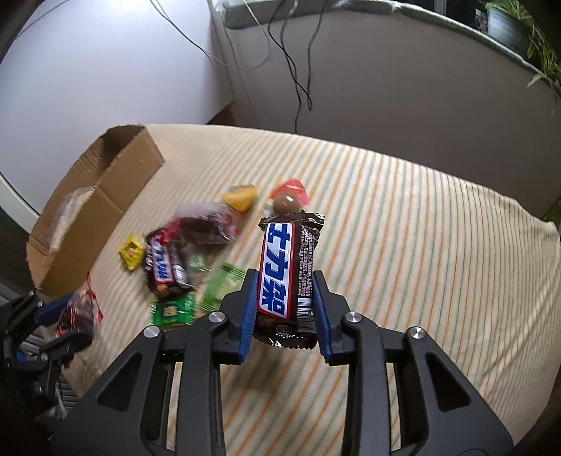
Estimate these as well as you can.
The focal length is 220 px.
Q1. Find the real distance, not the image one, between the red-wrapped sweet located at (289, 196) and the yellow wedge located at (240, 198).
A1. About 4.2 centimeters apart.

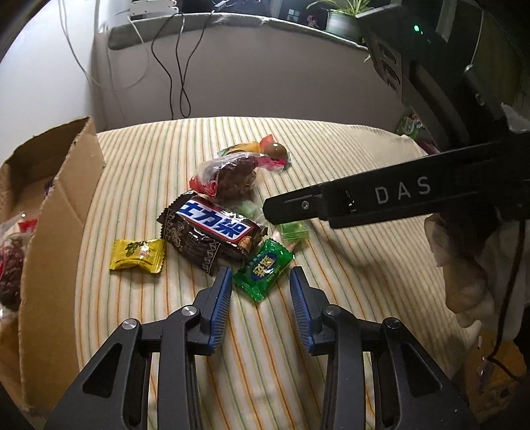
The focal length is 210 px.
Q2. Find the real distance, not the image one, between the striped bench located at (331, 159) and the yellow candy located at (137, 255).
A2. About 24.3 centimeters apart.

